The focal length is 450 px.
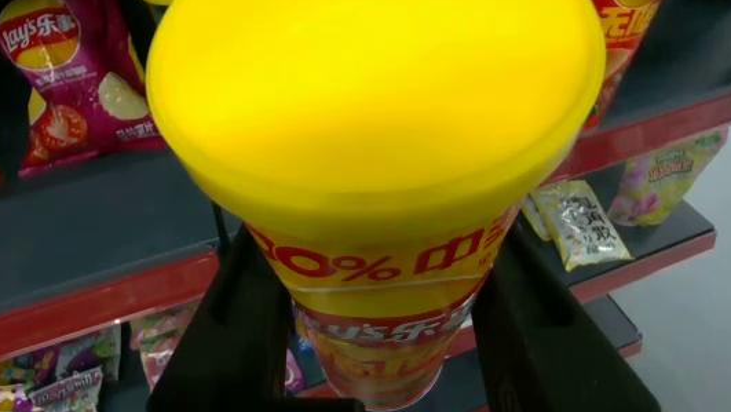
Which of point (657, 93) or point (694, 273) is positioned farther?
point (694, 273)

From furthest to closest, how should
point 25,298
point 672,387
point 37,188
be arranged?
point 672,387 → point 37,188 → point 25,298

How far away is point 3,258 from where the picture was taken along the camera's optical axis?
1.263 feet

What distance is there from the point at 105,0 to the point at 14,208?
23.5cm

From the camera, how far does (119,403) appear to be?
2.283ft

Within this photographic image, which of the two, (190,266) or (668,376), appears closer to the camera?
(190,266)

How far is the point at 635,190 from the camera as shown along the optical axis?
86.8 centimetres

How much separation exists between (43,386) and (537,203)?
3.108 ft

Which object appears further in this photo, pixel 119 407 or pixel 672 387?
pixel 672 387

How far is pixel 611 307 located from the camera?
125.6 centimetres

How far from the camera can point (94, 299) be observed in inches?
14.32

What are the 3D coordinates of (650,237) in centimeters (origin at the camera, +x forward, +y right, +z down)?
(91.2, 56.0, 6.3)

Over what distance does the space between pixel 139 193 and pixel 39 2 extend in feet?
0.67

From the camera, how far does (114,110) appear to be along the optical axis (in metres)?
0.44

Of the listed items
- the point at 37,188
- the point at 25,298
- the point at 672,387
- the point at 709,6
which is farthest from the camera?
the point at 672,387

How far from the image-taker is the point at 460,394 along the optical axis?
1.09 m

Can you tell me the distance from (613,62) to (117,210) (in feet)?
1.61

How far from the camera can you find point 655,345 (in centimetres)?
131.3

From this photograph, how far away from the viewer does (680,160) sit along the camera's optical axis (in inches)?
33.32

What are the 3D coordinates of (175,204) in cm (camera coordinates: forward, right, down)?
(42.6, -18.6, -0.1)

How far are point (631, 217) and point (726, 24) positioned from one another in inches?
15.98

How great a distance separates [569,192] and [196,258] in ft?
2.62

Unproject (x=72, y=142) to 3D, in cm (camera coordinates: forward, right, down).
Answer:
(44.3, -30.2, -6.5)
